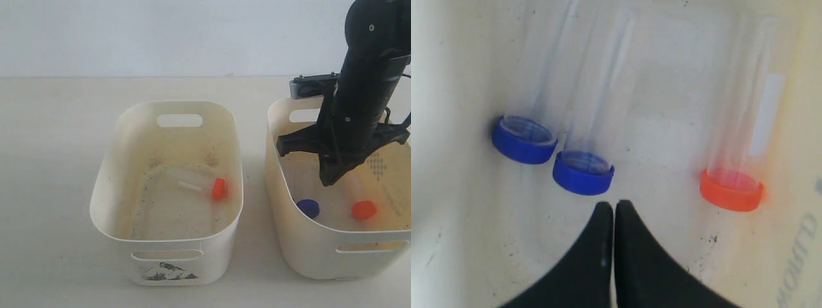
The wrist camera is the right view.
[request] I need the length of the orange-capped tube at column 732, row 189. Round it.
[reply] 4 in
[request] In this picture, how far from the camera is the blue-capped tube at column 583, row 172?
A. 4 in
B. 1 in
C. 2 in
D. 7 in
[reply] D. 7 in
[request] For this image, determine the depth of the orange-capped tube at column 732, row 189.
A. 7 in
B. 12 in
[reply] A. 7 in
